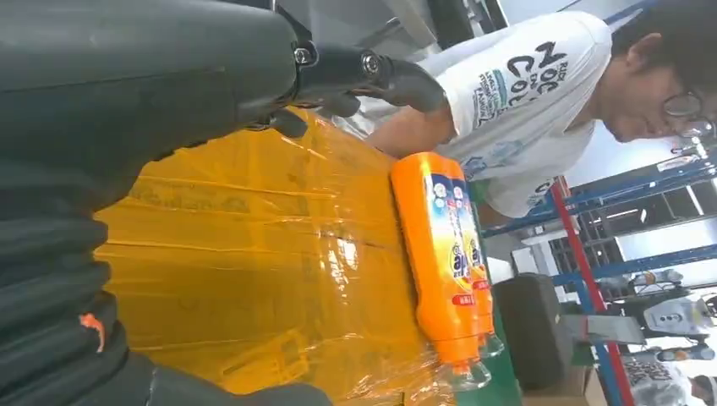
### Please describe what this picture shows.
A black robotic hand extends over a shiny yellow-wrapped package beside orange bottles with printed labels, while a person in glasses and a white printed T-shirt is nearby in an indoor workspace.

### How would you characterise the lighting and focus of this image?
Brightly lit, with slightly soft focus.

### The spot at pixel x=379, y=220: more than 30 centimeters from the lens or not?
Yes.

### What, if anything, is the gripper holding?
The gripper does not appear to be holding anything.

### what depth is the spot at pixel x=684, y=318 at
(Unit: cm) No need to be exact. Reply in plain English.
Looks like 240 centimeters.

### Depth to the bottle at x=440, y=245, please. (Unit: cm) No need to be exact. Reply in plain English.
45 centimeters from the camera.

